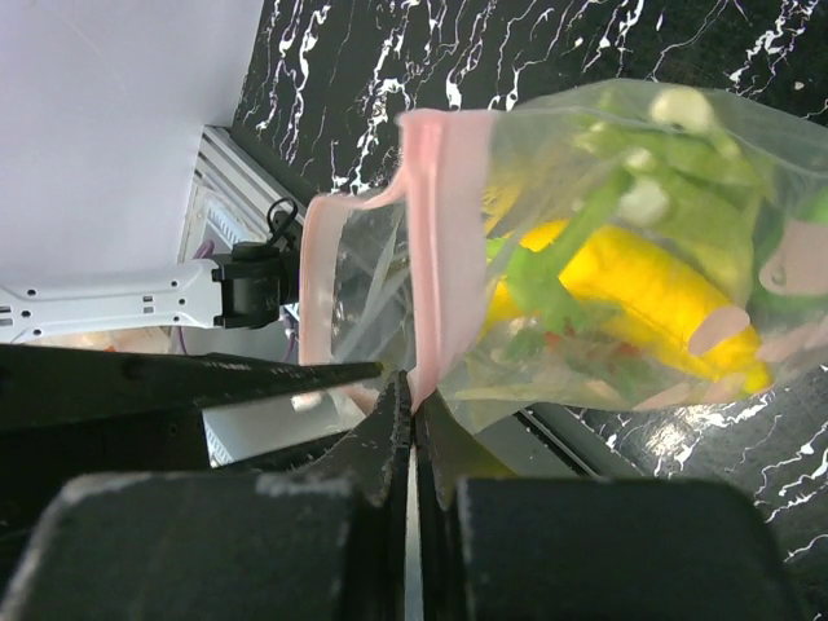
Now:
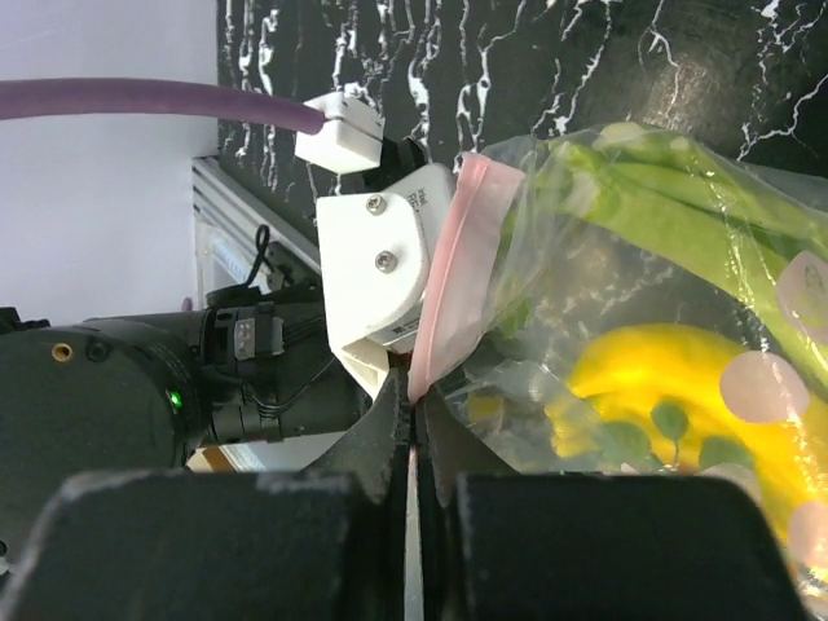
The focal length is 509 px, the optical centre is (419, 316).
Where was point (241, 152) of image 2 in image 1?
[262, 125]
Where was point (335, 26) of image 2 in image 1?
[385, 29]
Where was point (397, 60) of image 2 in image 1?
[439, 66]
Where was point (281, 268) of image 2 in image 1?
[287, 236]
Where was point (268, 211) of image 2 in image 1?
[277, 184]
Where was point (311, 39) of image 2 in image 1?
[358, 36]
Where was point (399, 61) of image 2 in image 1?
[440, 68]
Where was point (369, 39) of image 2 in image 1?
[415, 46]
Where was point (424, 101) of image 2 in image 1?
[457, 103]
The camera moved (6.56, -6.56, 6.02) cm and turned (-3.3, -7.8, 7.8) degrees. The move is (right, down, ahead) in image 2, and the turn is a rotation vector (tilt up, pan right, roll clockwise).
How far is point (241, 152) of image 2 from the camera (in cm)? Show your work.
Match in image 1: (262, 125)
Lens distortion: small
With the camera's turn undone = (262, 125) rotated by (3.3, 7.8, -7.8) degrees = (307, 117)
Parallax in x = 307 - 241 = 66 px
Pixels from centre = 307 - 419 = -112 px
Depth = (focal length * move right - pixels from centre * move ahead) / parallax = (509 * 6.56 - (-112) * 6.02) / 66 = (3339.04 - (-674.24)) / 66 = 4013.28 / 66 = 60.8 cm
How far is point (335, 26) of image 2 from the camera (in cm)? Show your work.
Match in image 1: (385, 29)
Lens distortion: small
With the camera's turn undone = (385, 29) rotated by (3.3, 7.8, -7.8) degrees = (412, -6)
Parallax in x = 412 - 335 = 77 px
Pixels from centre = 412 - 419 = -7 px
Depth = (focal length * move right - pixels from centre * move ahead) / parallax = (509 * 6.56 - (-7) * 6.02) / 77 = (3339.04 - (-42.14)) / 77 = 3381.18 / 77 = 43.9 cm
